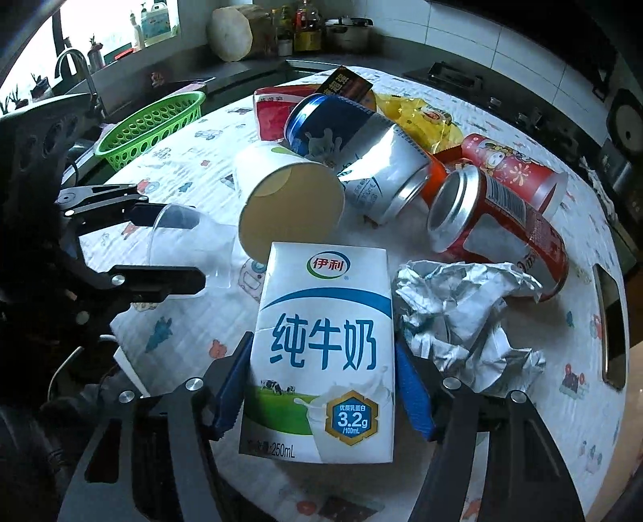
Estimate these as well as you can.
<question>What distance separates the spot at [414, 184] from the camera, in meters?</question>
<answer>0.147m</answer>
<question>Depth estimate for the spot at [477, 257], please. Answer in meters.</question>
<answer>0.127m</answer>
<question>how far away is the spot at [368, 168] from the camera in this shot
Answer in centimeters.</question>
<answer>15.9cm</answer>
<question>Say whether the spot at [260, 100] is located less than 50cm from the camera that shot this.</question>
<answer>yes</answer>
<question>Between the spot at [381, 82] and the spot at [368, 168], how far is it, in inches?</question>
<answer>19.5in</answer>
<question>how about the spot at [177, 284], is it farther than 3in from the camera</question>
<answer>yes</answer>
